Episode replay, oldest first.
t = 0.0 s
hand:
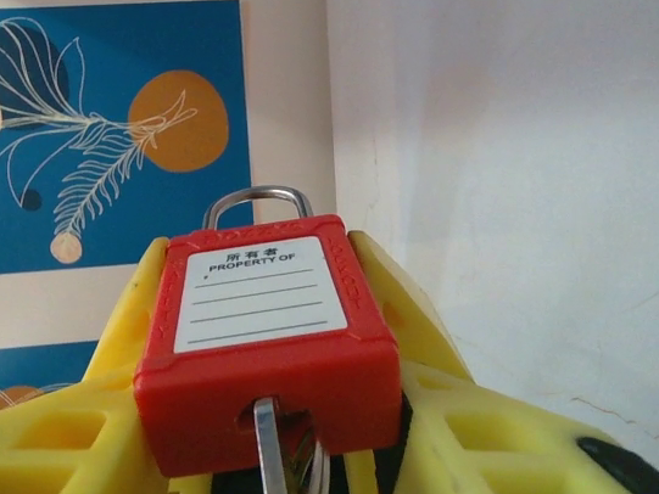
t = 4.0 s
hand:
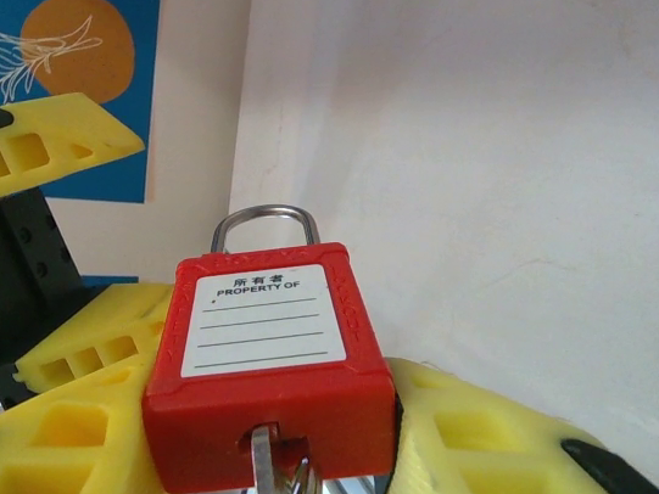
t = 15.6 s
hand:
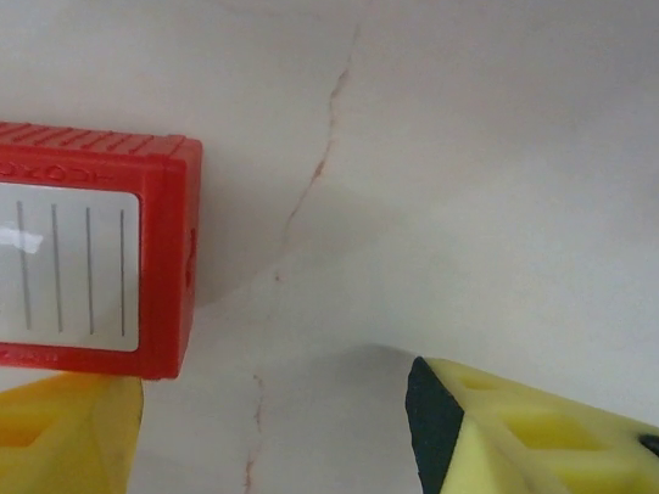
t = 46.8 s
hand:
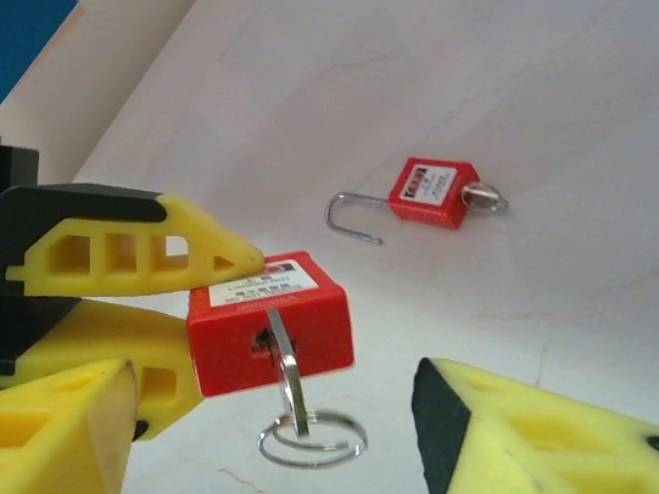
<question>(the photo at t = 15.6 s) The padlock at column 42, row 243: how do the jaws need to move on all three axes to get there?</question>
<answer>3.6cm to the left, 3.6cm up and 0.7cm back</answer>
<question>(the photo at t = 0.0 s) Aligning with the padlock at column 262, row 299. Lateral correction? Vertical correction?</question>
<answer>0.3cm to the left and 2.4cm up</answer>
